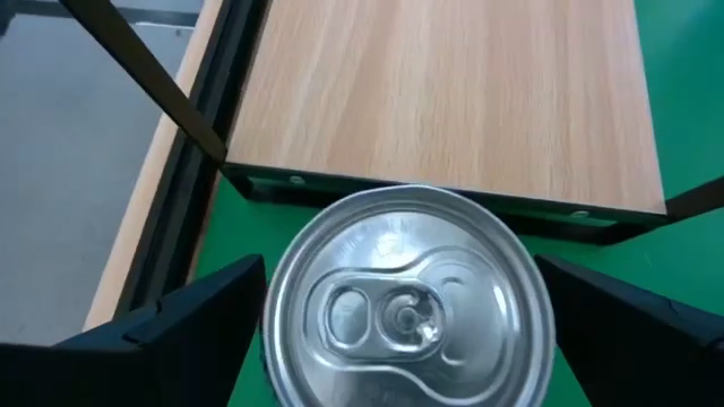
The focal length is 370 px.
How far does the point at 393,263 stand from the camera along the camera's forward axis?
8.8 centimetres

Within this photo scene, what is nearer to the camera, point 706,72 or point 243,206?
point 243,206

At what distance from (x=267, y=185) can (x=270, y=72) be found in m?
0.06

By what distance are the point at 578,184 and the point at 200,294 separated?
15.9 cm

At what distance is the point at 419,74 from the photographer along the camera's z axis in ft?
0.60

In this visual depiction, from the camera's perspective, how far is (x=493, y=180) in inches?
6.52

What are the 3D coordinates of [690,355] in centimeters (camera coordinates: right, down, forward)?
(5.4, 2.5, 6.0)

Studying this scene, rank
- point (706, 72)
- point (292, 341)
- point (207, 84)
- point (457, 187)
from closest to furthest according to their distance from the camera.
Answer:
point (292, 341), point (457, 187), point (207, 84), point (706, 72)

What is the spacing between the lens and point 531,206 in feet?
0.55

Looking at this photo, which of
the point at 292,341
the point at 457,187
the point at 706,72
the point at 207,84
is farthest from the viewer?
the point at 706,72

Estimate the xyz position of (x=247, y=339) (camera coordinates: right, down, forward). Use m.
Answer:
(-0.031, 0.034, 0.095)

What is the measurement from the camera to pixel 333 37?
19.4 cm

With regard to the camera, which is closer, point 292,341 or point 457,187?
point 292,341

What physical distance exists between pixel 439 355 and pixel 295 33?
0.18 metres

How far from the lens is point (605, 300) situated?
0.08 metres

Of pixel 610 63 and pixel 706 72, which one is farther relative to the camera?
pixel 706 72

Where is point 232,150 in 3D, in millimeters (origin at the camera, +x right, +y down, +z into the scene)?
(-62, -26, 170)

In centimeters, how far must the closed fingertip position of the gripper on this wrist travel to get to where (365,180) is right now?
6.5

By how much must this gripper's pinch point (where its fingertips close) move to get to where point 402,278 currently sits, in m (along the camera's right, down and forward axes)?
(-0.001, -0.002, -0.023)

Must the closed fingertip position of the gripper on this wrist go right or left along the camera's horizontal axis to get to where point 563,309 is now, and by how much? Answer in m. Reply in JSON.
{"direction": "right", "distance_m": 0.040}

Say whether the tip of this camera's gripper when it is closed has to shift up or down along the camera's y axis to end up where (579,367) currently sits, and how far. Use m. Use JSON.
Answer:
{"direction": "down", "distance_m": 0.020}

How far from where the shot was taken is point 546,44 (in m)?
0.19

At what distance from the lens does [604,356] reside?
79mm

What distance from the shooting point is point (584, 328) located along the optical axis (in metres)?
0.09

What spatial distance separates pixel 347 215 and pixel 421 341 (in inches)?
1.36

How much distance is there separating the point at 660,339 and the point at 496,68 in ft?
0.50

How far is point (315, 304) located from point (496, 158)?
0.388ft
